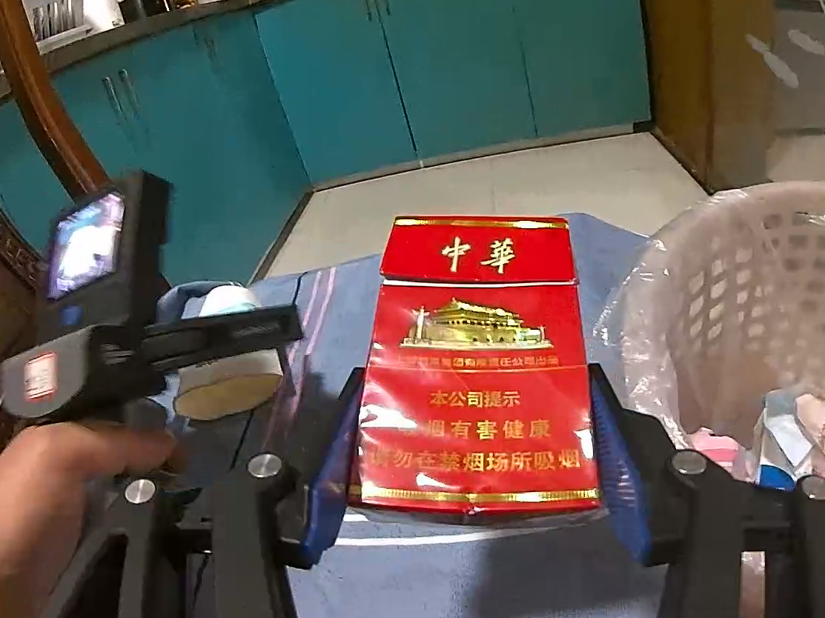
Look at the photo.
- To reach where the cup sits, must the red cigarette pack move closer to the camera or farther from the camera?
= farther
- Looking at the gripper camera image, is the red cigarette pack wider than 12 centimetres?
= no
- To end up at the red cigarette pack, should the cup be nudged left or right?
= right
